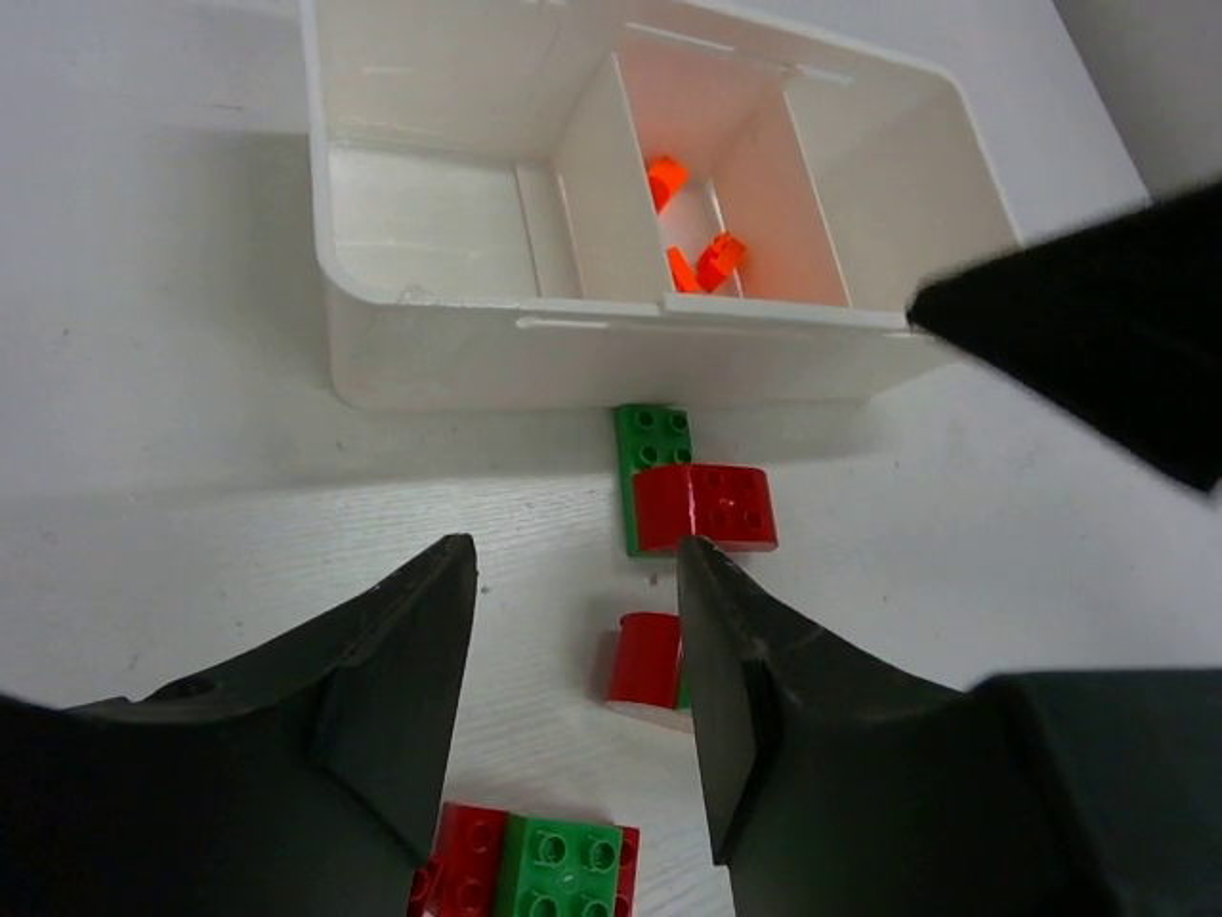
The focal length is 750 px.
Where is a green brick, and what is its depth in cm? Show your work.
Pixel: (558, 864)
Endpoints: (501, 865), (617, 877)
Span in the image = √((617 − 501)² + (877 − 865)²) = 117 px
True span ≈ 3.4 cm
Distance from the camera = focal length × true span / span in the image = 750 × 3.4 / 117 = 21.8 cm
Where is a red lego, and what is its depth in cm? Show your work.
Pixel: (715, 501)
Endpoints: (637, 509), (772, 507)
Span in the image = √((772 − 637)² + (509 − 507)²) = 135 px
True span ≈ 5.6 cm
Distance from the camera = focal length × true span / span in the image = 750 × 5.6 / 135 = 31.1 cm
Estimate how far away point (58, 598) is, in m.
0.216
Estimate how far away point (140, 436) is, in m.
0.240
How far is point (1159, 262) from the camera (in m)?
0.153
